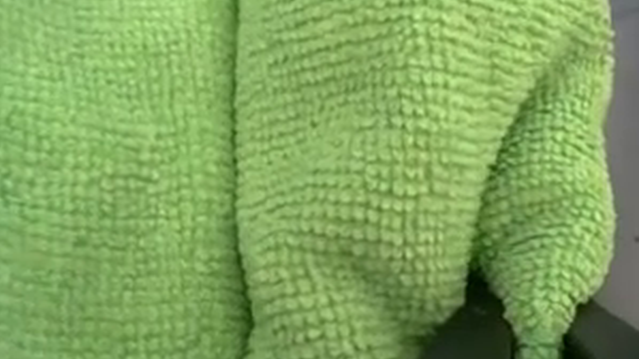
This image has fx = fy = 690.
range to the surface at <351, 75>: 9 centimeters
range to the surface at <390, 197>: 8 centimeters
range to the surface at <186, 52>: 10 centimeters
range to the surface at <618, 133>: 16 centimeters
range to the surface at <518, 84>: 9 centimeters
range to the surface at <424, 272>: 8 centimeters
